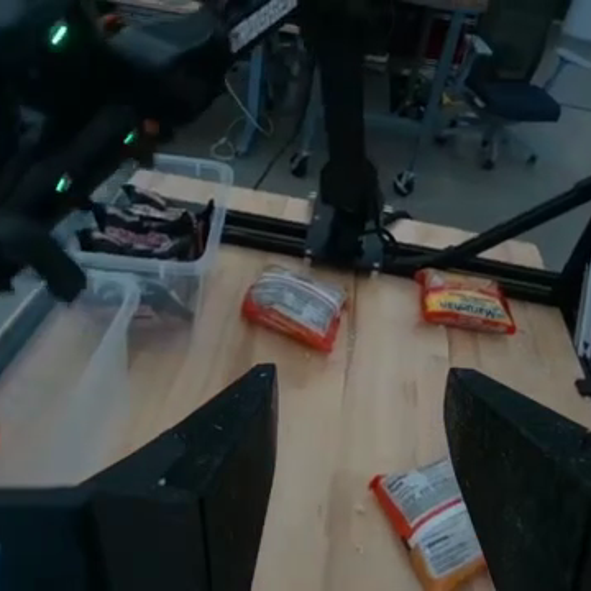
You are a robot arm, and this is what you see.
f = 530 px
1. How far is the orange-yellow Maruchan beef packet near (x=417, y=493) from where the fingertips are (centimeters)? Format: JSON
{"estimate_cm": 44.2}
